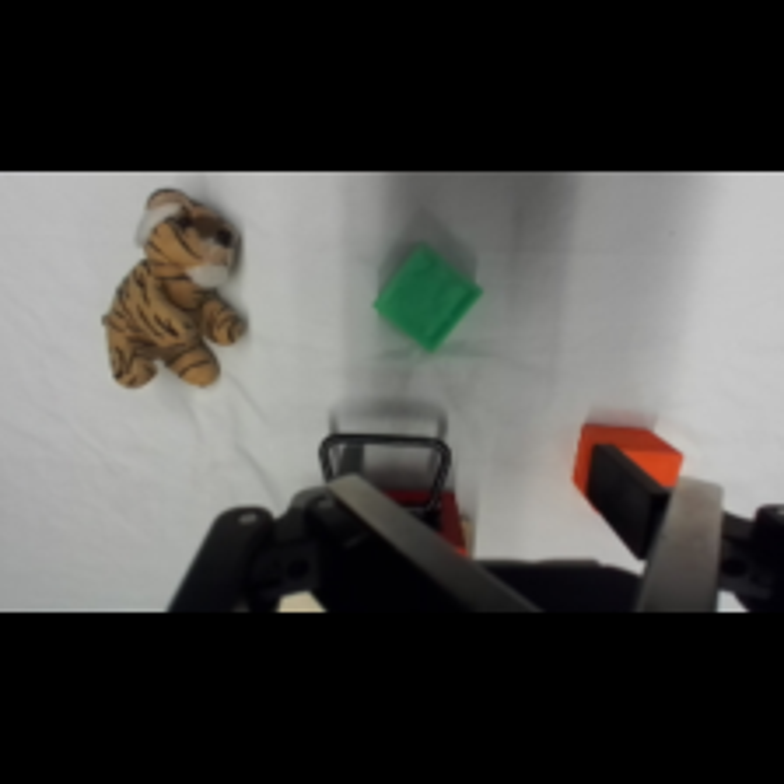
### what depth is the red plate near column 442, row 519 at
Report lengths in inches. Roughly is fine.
13 in

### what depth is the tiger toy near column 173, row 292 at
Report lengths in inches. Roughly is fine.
12 in

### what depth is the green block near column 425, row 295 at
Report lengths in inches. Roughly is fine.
12 in

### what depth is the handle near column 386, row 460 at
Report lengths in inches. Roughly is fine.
15 in

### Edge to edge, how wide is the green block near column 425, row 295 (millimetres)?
56 mm

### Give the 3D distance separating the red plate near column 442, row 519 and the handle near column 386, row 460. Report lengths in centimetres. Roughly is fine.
8 cm

